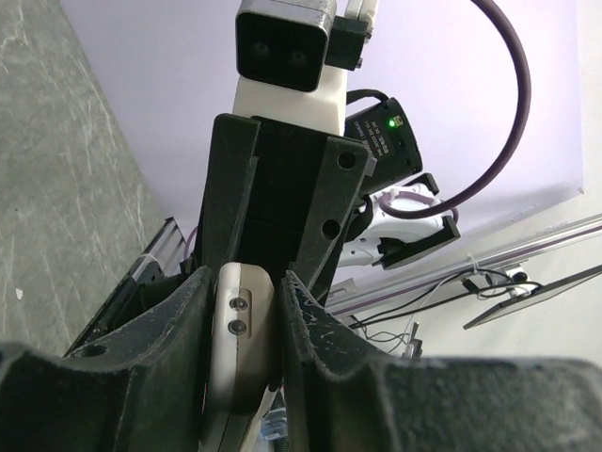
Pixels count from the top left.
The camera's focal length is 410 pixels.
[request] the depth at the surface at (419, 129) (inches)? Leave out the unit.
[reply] 32.2
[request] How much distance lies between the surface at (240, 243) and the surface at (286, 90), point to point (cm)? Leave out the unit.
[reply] 7.9
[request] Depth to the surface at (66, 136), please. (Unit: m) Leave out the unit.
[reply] 0.507
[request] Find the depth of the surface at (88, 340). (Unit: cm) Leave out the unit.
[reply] 40.4
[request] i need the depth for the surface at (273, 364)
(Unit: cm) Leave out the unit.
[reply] 10.7
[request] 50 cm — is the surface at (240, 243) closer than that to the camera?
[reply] Yes
